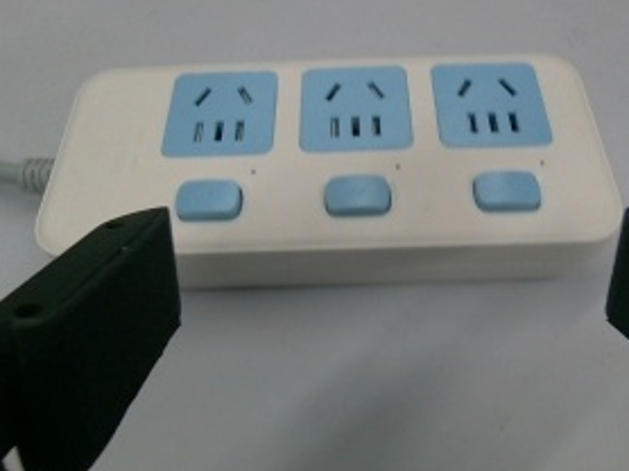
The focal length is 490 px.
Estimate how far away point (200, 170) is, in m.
0.146
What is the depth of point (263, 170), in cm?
14.5
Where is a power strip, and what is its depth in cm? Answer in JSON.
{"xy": [369, 170], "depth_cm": 14.4}
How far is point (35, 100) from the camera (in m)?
0.200
